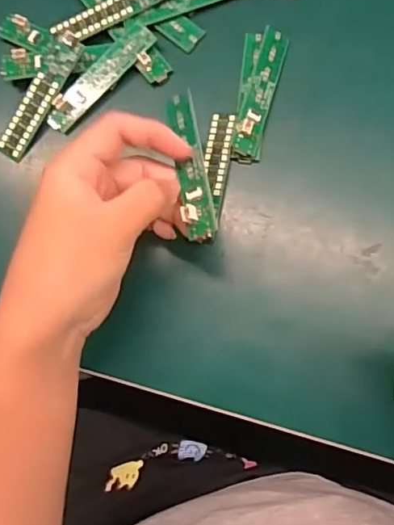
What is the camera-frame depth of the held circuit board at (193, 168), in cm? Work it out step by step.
Opposite edges: (179, 93), (203, 242)
True span parallel to the image plane ≈ 8.1 cm
Span in the image = √((203 - 179)² + (242 - 93)²) = 151 px
Focal length ≈ 520 px
Depth = focal length × true span / span in the image = 520 × 8.1 / 151 = 27.9 cm
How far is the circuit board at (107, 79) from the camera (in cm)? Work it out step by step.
Opposite edges: (148, 29), (51, 128)
True span parallel to the image plane ≈ 8.7 cm
Span in the image = √((148 - 51)² + (128 - 29)²) = 139 px
Depth = focal length × true span / span in the image = 520 × 8.7 / 139 = 32.5 cm
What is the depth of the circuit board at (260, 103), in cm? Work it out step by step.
Opposite edges: (273, 28), (239, 161)
True span parallel to the image plane ≈ 8.6 cm
Span in the image = √((273 - 239)² + (161 - 28)²) = 137 px
Depth = focal length × true span / span in the image = 520 × 8.6 / 137 = 32.6 cm
